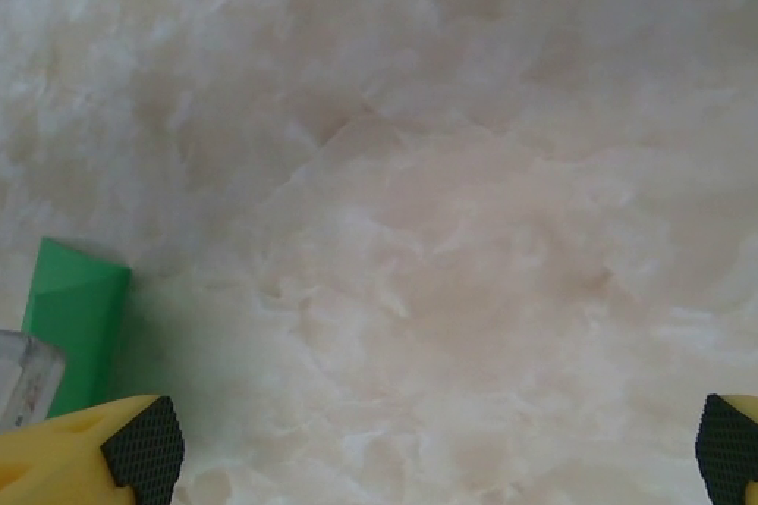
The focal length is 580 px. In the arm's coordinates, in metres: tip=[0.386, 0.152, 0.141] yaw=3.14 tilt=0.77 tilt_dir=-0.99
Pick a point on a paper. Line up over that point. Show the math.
Paper: pixel (78, 317)
Where the gripper would land: (607, 358)
Offset right in the image ≈ -0.279 m
Offset up in the image ≈ 0.013 m
Image right, in the arm's axes = (cos(yaw), sin(yaw)) = (cos(3.14), sin(3.14)) = (-1.000, 0.002)
Image up, in the arm's axes = (-sin(yaw), cos(yaw)) = (-0.002, -1.000)
Move = offset right × image right + offset up × image up = -0.279 × (-1.000, 0.002) + 0.013 × (-0.002, -1.000) = (0.279, -0.014) m
New position = tip + move = (0.386, 0.152) + (0.279, -0.014) = (0.665, 0.138) m
Distance to move = √(0.279² + (-0.014)²) = 0.279 m
Lined up before the move (within 0.02 m)? 0.279 ≥ 0.02, so no
